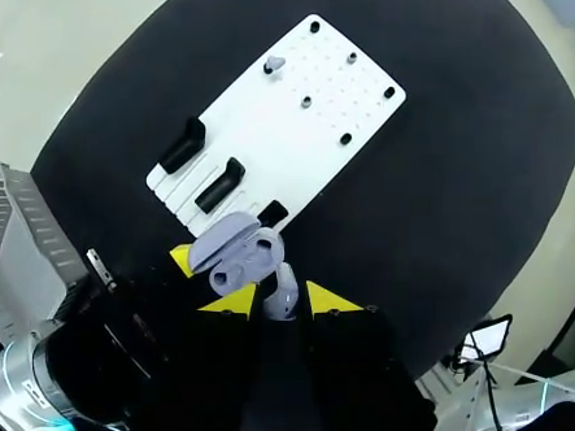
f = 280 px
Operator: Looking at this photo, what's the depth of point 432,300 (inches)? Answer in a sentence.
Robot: Point 432,300 appears at a camera distance of 12.7 in.
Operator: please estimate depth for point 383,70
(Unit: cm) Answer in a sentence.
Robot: Seen from the camera, point 383,70 lies at a depth of 28.7 cm.
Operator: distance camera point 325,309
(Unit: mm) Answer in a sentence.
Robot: The depth of point 325,309 is 96 mm.
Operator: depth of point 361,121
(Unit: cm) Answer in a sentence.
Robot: Point 361,121 is at a depth of 29.0 cm.
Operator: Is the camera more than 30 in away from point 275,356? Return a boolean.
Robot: False
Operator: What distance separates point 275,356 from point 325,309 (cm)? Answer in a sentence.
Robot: Point 275,356 and point 325,309 are 27.8 cm apart.
